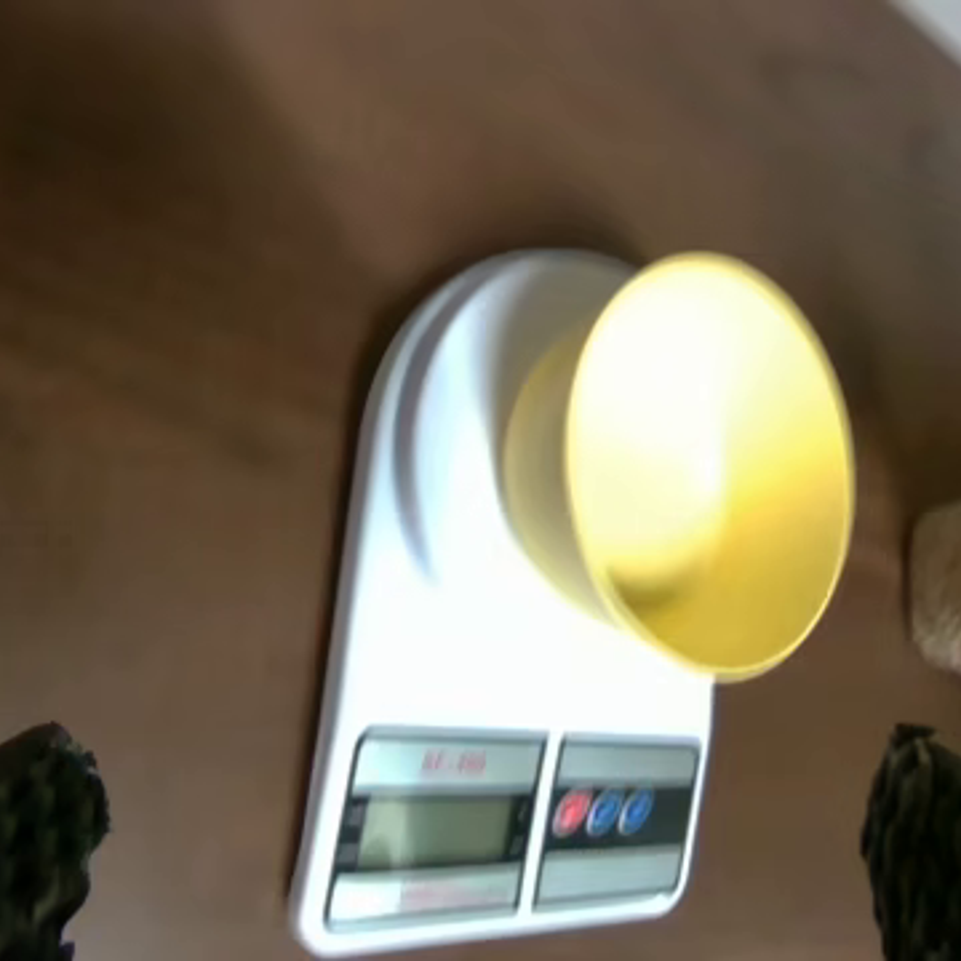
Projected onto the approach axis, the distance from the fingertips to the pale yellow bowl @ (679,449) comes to 20.1 cm.
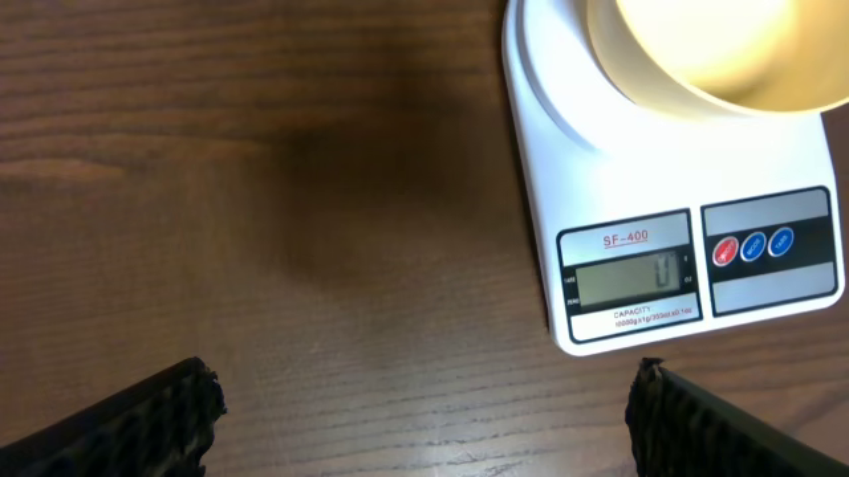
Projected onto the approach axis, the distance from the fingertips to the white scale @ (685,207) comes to 12.1 cm.
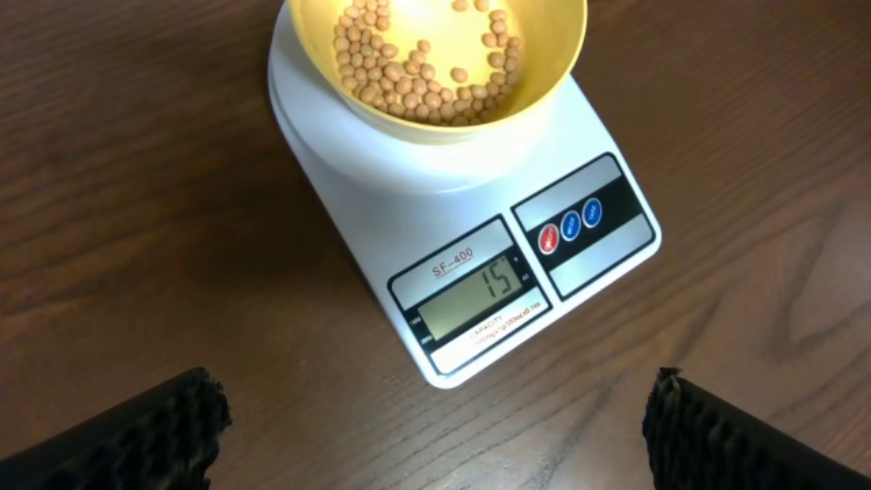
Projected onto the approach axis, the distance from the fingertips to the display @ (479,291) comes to 11.6 cm.
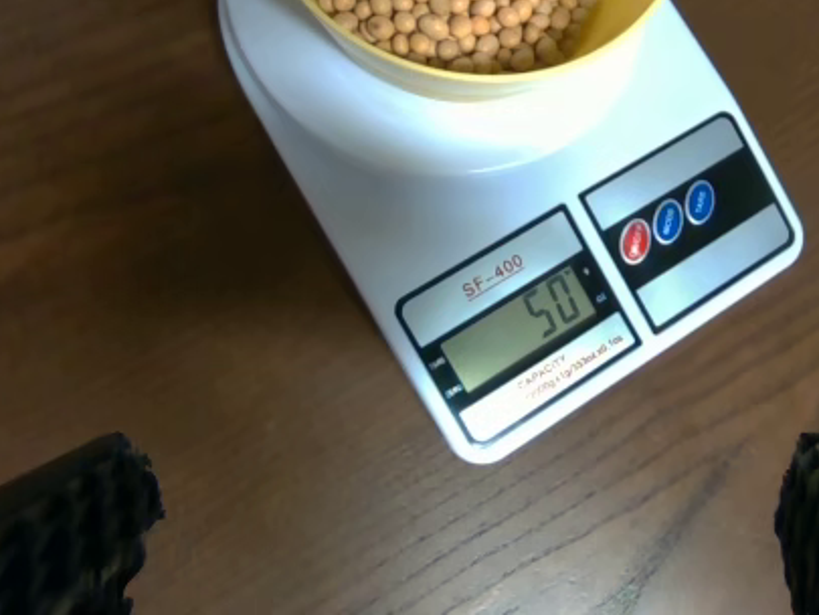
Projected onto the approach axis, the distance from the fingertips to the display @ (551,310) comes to 11.9 cm.
